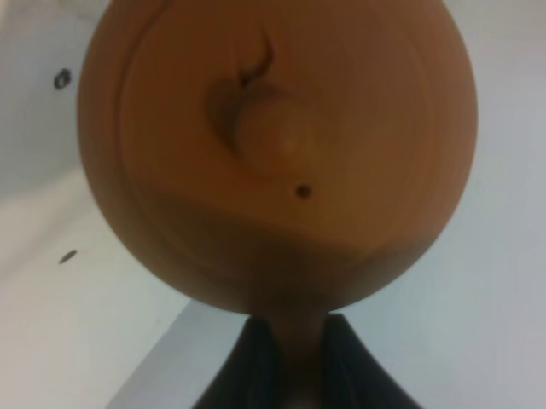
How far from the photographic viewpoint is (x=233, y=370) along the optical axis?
9.2cm

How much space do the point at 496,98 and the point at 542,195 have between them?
0.257 ft

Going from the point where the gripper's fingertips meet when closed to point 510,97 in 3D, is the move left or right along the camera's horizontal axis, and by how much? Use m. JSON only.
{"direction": "right", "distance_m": 0.163}

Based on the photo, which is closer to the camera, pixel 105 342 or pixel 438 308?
pixel 105 342

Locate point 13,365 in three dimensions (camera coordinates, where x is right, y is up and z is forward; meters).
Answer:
(-0.135, -0.082, 0.271)

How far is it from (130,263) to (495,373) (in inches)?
12.31

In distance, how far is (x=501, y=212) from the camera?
15.41 inches

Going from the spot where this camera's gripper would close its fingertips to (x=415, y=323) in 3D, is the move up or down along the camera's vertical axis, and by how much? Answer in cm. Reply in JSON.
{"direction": "down", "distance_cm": 6.7}

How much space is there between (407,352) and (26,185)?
354mm

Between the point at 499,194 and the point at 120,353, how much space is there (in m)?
0.308

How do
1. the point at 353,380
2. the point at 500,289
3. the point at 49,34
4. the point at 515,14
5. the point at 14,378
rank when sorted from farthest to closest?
the point at 500,289
the point at 515,14
the point at 14,378
the point at 49,34
the point at 353,380

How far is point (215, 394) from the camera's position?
84 mm

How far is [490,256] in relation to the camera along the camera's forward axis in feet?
1.324

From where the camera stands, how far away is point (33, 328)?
263 millimetres

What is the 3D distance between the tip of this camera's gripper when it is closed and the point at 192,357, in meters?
0.344

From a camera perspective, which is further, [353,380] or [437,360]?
[437,360]

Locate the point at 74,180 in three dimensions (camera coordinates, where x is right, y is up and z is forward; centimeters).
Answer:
(-8.0, 1.1, 21.2)

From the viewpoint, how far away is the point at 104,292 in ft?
0.989

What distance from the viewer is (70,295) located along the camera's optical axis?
271mm

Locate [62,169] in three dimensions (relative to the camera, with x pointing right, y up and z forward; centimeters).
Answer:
(-8.1, 1.5, 20.2)

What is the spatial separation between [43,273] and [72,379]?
0.470 feet

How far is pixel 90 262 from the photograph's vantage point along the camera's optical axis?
266mm

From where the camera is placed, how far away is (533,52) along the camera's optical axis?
0.350m

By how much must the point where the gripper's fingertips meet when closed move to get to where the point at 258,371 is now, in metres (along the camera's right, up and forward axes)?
(-0.007, 0.002, -0.029)

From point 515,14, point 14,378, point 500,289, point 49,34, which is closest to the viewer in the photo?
point 49,34

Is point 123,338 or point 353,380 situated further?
point 123,338
